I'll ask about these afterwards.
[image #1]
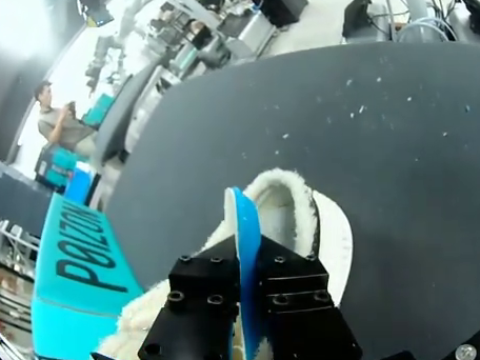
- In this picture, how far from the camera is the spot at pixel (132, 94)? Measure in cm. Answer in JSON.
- {"value_cm": 112.0}
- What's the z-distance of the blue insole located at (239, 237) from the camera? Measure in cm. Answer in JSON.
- {"value_cm": 10.0}
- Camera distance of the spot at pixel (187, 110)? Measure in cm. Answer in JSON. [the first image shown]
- {"value_cm": 40.7}
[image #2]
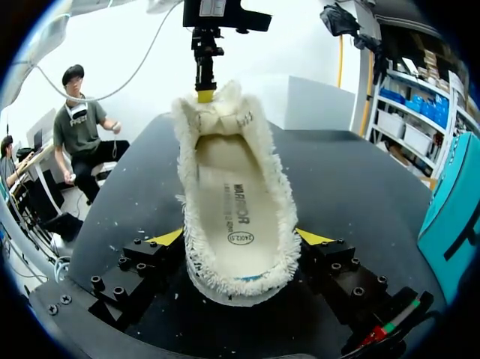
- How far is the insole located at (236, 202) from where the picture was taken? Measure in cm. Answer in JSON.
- {"value_cm": 12.9}
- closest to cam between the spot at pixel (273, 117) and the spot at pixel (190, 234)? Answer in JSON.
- {"value": "spot at pixel (190, 234)"}
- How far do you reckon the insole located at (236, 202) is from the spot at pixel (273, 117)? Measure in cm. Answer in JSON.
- {"value_cm": 35.3}
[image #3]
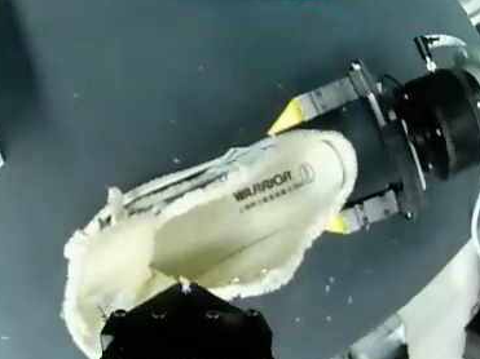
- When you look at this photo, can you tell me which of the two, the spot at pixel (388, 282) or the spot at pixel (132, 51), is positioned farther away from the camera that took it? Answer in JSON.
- {"value": "spot at pixel (388, 282)"}
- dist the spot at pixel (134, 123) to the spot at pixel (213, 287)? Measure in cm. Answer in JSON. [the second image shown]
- {"value_cm": 166.8}
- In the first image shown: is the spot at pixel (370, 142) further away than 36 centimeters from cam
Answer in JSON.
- {"value": false}
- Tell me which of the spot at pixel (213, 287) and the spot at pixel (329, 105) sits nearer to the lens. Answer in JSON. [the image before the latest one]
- {"value": "spot at pixel (213, 287)"}
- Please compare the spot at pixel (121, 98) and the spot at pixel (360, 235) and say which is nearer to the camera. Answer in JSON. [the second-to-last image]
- {"value": "spot at pixel (360, 235)"}
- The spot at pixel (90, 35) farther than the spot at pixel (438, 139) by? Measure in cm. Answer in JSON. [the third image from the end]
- {"value_cm": 289.8}
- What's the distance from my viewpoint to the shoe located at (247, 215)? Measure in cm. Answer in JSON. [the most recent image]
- {"value_cm": 22.6}
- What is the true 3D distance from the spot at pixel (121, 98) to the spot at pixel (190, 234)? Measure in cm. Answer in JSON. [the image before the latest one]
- {"value_cm": 165.7}
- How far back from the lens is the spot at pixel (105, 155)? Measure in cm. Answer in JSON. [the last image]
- {"value_cm": 22.7}
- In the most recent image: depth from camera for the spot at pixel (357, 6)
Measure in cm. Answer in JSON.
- {"value_cm": 27.5}
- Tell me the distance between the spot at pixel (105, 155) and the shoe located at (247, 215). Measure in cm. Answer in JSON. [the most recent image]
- {"value_cm": 13.8}
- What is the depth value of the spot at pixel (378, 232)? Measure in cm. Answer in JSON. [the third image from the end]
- {"value_cm": 12.3}
